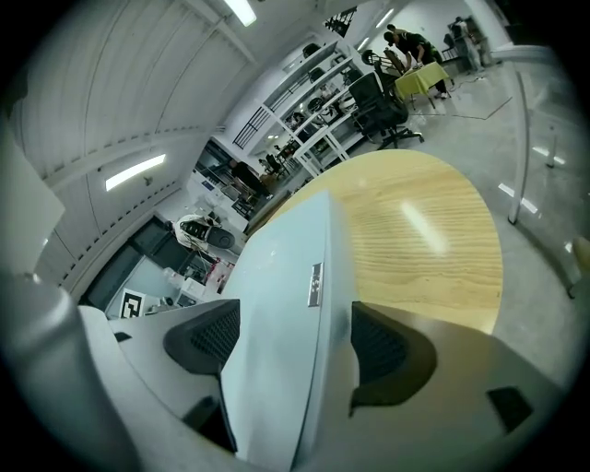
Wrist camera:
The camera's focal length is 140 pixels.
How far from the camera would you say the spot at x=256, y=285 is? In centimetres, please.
around 18.1 cm
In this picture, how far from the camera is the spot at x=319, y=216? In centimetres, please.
around 17.5 cm
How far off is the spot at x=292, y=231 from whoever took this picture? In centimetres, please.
around 20.0 cm
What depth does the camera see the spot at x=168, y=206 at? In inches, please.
around 119.2 in
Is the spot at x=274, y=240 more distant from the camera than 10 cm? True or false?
true
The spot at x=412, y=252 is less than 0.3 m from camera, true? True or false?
true
